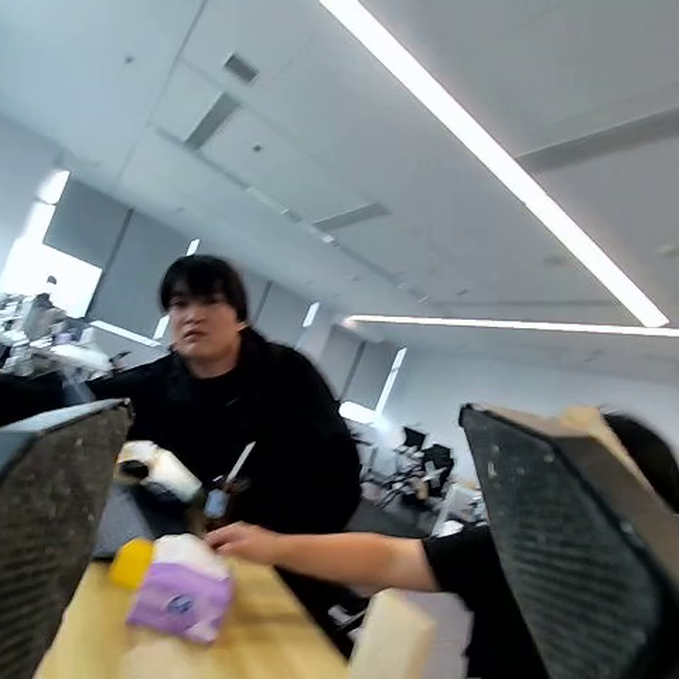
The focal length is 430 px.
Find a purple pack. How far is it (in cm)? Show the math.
Pixel: (184, 594)
Opposite edges: (146, 574), (228, 605)
Apparent size = √((228 - 146)² + (605 - 574)²) = 88 px
True size ≈ 11.9 cm
Depth = focal length × true size / apparent size = 430 × 11.9 / 88 = 58.1 cm
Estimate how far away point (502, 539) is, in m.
0.08
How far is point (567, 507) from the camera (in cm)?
6.0
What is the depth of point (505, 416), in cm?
7.6
